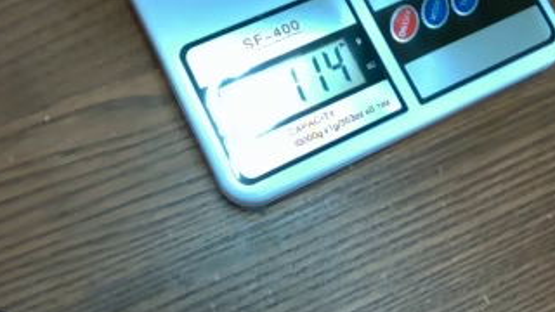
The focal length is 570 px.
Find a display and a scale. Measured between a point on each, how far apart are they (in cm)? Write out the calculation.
Display: pixel (267, 96), depth ≈ 20.3 cm
Scale: pixel (344, 21), depth ≈ 21.4 cm
Difference across the image ≈ 4.1 cm
Depth difference = 21.4 - 20.3 = 1.1 cm
Total distance = √(difference across the image² + depth difference²) = √(4.1² + 1.1²) = 4.2 cm
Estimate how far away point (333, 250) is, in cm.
20.6
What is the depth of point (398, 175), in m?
0.22
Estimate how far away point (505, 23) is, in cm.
22.4
